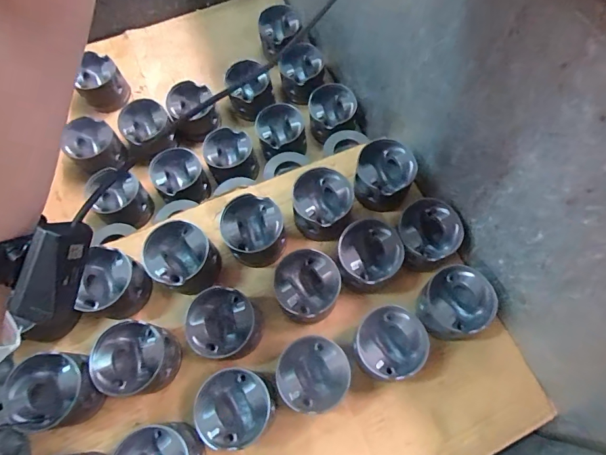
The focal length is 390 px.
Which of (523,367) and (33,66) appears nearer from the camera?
(33,66)

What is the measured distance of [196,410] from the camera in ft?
1.496

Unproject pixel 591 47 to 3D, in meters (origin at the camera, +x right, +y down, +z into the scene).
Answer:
(0.215, -0.134, 0.281)

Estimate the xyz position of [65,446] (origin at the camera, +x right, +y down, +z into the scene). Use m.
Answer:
(-0.297, 0.274, 0.505)

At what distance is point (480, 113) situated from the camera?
0.422 meters

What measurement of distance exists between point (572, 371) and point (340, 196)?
353mm

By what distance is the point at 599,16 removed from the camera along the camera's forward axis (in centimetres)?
26.9

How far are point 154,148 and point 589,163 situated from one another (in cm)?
74.2

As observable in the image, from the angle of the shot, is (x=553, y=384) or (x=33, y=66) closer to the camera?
(x=33, y=66)

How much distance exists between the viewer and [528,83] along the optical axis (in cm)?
34.4

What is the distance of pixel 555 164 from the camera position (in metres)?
0.352

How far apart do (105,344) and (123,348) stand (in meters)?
0.023

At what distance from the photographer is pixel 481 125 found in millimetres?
429

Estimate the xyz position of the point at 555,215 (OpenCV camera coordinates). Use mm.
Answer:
(253, -12, 378)

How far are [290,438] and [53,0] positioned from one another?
505 mm

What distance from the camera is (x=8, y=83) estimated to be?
213 millimetres

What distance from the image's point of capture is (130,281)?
52.7cm

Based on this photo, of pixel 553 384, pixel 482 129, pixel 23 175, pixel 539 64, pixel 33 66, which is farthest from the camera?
pixel 553 384

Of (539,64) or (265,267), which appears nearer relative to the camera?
(539,64)

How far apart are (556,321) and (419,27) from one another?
38.4 centimetres

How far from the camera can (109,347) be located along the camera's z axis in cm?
49.6

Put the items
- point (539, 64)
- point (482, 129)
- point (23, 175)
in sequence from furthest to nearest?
point (482, 129) > point (539, 64) > point (23, 175)

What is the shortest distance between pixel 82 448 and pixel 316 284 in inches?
14.05
